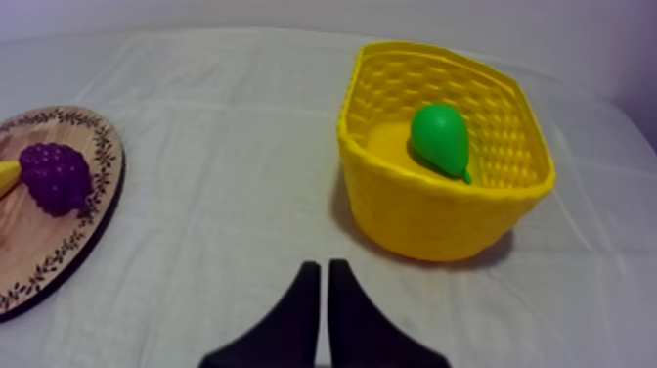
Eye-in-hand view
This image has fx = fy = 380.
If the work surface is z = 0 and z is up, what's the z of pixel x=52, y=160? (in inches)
It's 2.0 in up.
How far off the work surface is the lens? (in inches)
The camera is at 10.3 in.
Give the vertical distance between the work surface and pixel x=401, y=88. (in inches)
It's 2.0 in up.
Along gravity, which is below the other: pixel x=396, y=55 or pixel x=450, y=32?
Pixel x=450, y=32 is lower.
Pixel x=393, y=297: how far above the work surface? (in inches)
It's 0.0 in up.
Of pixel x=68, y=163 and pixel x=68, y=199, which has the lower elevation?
It's pixel x=68, y=199.
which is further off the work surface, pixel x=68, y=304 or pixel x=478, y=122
Pixel x=478, y=122 is higher.
